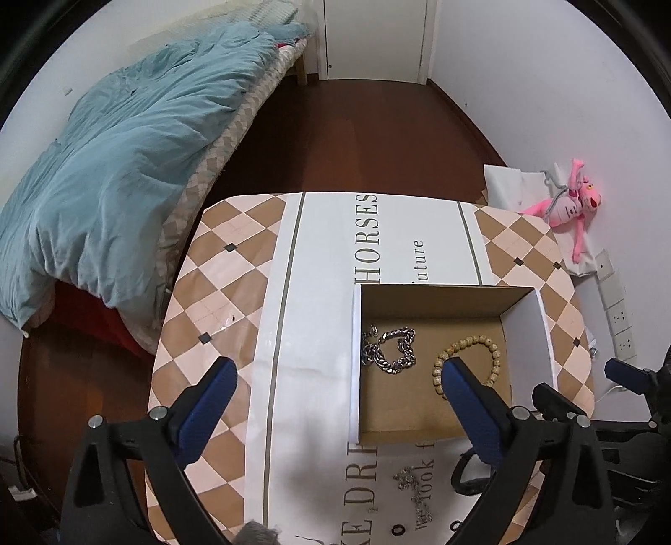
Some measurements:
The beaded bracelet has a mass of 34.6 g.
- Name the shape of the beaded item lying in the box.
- a ring
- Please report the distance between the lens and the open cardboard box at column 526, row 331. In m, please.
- about 0.198 m
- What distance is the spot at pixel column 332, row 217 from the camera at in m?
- about 0.320 m
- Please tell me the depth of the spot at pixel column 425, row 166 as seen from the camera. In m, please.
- about 1.054 m
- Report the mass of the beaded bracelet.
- 34.6 g
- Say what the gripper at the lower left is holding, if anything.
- nothing
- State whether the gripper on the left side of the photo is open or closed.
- open
